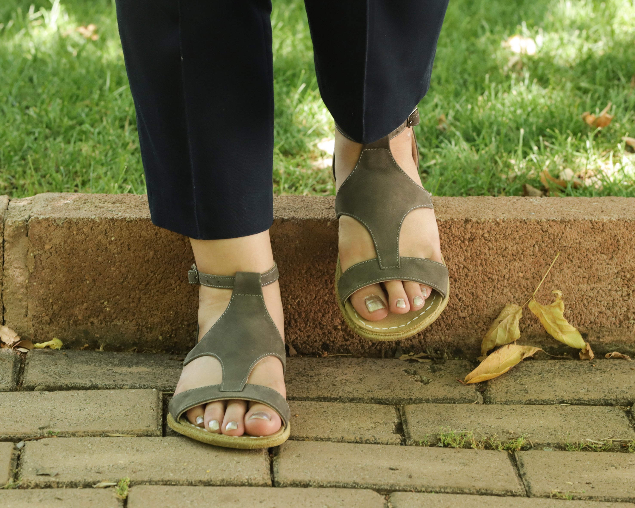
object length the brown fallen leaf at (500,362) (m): 0.074
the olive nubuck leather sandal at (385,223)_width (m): 0.090
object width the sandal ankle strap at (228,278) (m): 0.012
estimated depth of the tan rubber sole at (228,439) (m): 0.746
